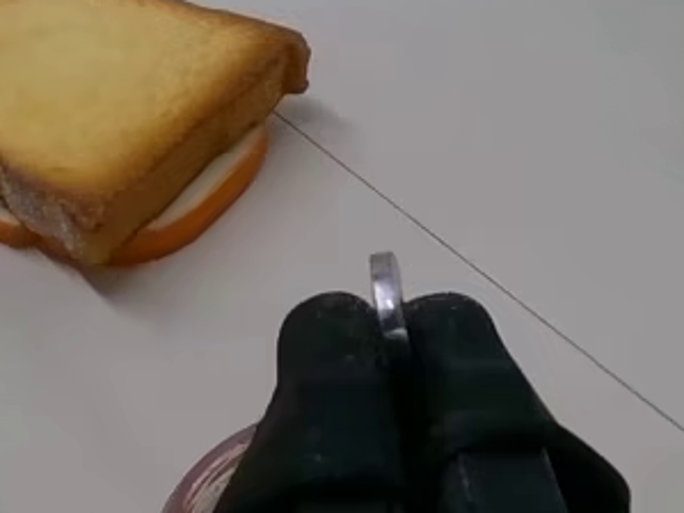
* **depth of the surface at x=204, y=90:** 0.27 metres.
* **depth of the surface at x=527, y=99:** 0.34 metres.
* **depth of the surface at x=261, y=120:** 0.29 metres.
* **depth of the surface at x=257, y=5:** 0.37 metres.
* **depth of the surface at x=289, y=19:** 0.36 metres.
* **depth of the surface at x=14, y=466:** 0.20 metres.
